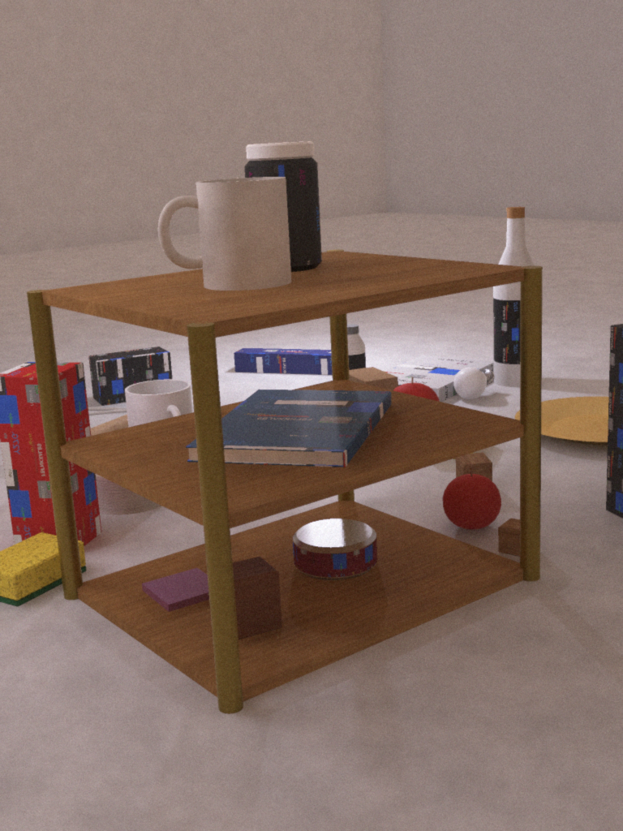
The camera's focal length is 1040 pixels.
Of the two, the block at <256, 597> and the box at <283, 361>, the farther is the box.
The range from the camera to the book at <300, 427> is 0.965 m.
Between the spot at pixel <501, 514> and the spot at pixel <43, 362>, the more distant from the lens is the spot at pixel <501, 514>.
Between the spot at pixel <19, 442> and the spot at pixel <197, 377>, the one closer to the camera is the spot at pixel <197, 377>.
